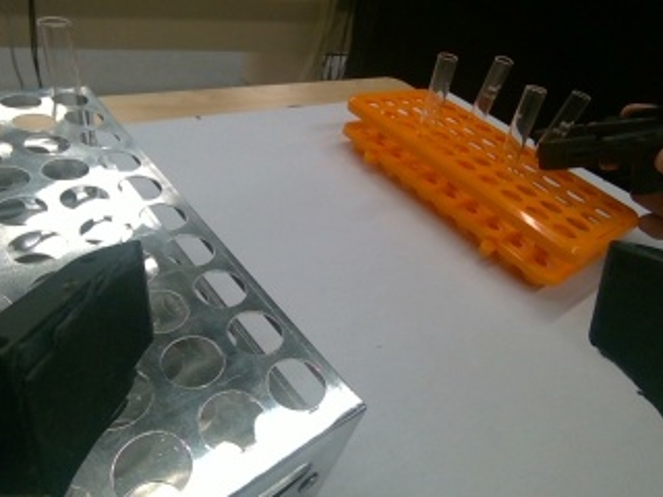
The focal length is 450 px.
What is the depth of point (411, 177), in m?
0.387
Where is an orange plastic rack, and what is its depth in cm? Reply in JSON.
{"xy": [537, 216], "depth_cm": 32.8}
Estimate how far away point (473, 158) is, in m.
0.376
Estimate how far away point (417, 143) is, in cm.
37.1
